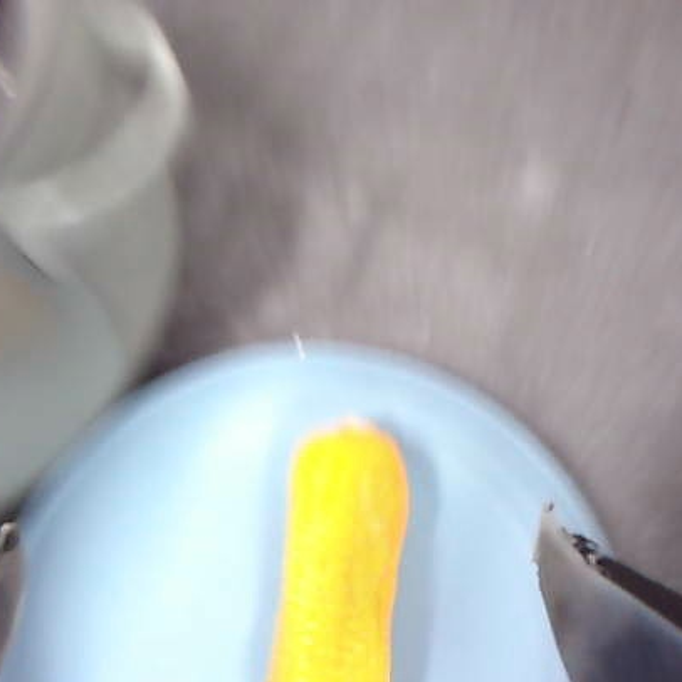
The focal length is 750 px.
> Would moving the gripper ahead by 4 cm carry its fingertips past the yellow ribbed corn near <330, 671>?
No.
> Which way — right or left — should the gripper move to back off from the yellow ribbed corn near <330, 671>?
Left.
